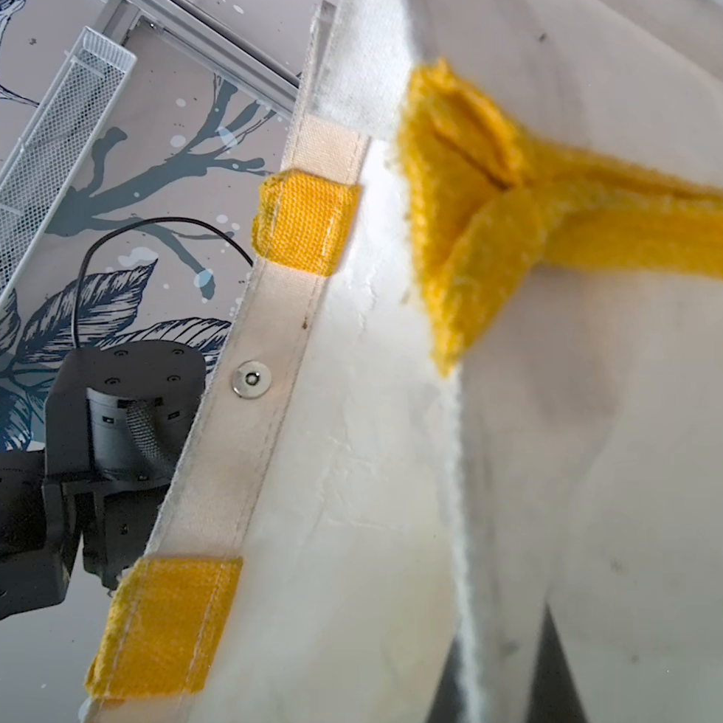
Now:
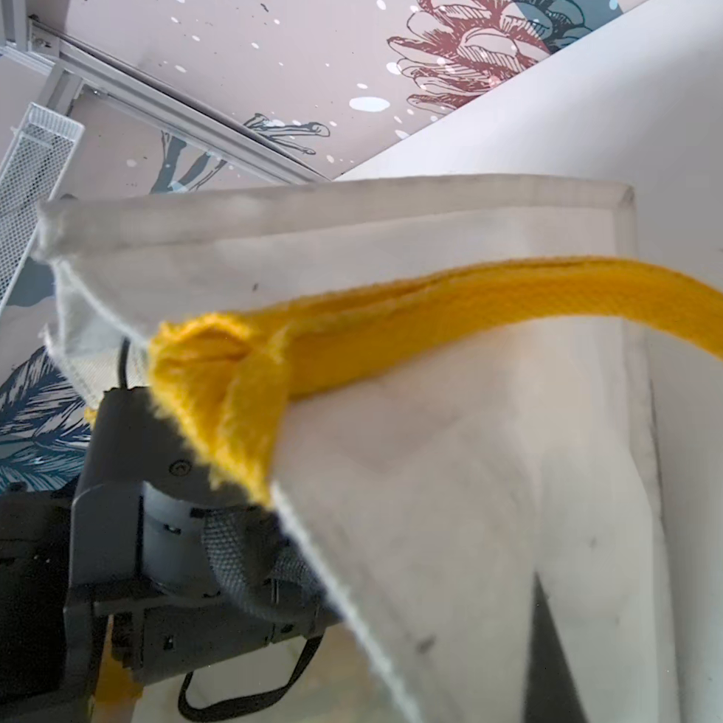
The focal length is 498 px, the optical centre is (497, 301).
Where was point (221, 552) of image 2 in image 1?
moved
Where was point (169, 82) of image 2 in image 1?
[225, 22]
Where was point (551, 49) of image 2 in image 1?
hidden
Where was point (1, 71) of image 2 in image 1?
out of view
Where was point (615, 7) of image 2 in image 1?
out of view
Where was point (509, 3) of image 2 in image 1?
out of view
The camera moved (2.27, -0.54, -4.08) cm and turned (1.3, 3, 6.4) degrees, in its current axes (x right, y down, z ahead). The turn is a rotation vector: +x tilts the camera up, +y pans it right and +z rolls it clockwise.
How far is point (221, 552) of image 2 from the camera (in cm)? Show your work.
In image 1: it moved, so can't triangulate
Depth ≈ 16.6 cm
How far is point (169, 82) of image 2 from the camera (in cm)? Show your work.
In image 1: (225, 22)
Lens distortion: small, but non-square pixels can throw off triangulation
Depth ≈ 74.9 cm
